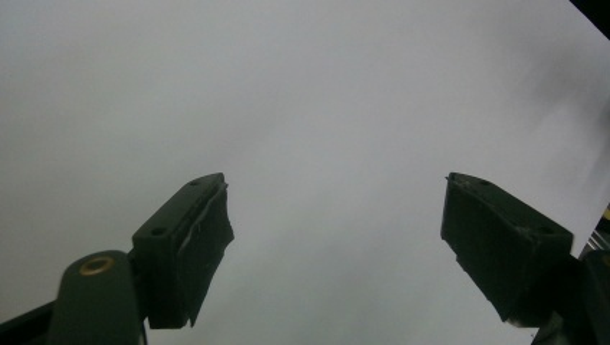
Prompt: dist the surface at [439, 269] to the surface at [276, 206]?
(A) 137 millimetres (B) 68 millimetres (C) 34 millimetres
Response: A

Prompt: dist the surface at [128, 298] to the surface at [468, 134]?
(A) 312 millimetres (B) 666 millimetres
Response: A

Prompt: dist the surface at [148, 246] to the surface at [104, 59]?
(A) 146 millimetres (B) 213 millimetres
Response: B

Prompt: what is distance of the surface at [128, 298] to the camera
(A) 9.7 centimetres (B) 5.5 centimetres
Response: B

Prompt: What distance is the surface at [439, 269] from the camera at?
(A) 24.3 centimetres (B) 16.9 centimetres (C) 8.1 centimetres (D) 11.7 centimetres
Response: A

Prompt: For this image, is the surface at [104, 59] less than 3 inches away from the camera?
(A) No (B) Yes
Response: A

